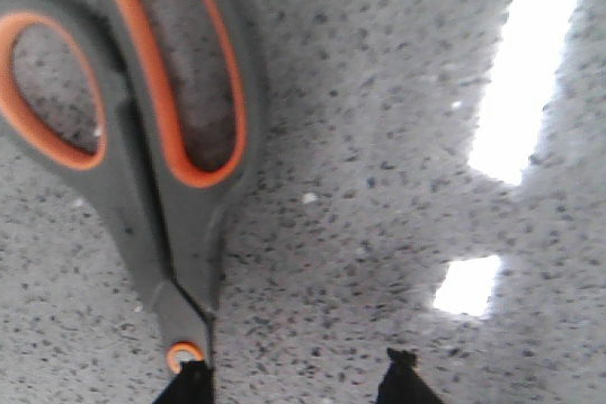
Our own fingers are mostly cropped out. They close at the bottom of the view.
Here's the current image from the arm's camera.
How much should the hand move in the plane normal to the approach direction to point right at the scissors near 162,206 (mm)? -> The gripper should go 37 mm to the left and 27 mm up.
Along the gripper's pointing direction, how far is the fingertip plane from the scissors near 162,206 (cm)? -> Estimated 5 cm.
